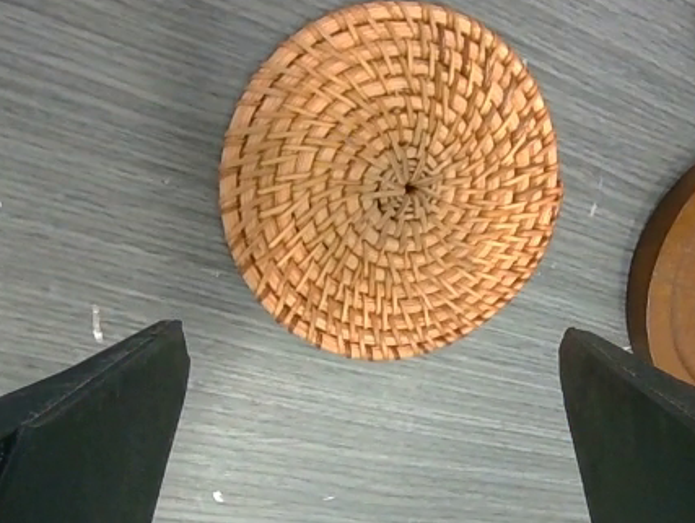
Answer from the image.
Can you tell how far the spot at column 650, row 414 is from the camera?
Somewhere near 9.8cm.
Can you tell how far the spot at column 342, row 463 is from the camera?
Somewhere near 21.1cm.
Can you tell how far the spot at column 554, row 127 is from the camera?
Somewhere near 20.2cm.
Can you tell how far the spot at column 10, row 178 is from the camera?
Somewhere near 16.9cm.
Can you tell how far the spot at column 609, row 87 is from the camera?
Somewhere near 20.3cm.
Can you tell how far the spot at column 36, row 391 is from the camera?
Somewhere near 10.1cm.
